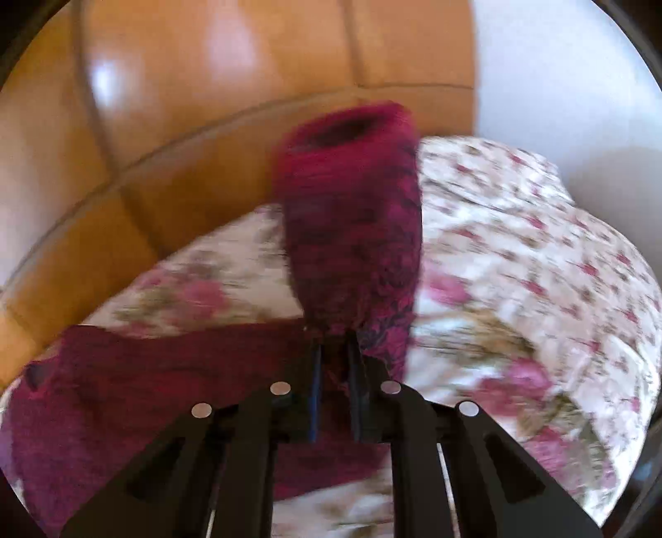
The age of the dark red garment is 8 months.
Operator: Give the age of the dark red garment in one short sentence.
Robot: The dark red garment is 8 months old.
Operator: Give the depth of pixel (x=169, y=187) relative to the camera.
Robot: It's roughly 29.6 cm from the lens.
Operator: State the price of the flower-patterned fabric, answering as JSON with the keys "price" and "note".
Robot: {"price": null, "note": "The price can't be told from the photo."}
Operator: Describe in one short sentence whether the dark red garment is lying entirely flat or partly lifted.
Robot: The dark red garment is partly lifted, with one section held up by the gripper.
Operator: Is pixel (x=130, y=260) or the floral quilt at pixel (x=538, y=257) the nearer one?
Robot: The floral quilt at pixel (x=538, y=257), by the look of it.
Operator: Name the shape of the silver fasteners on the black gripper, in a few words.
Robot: Round discs
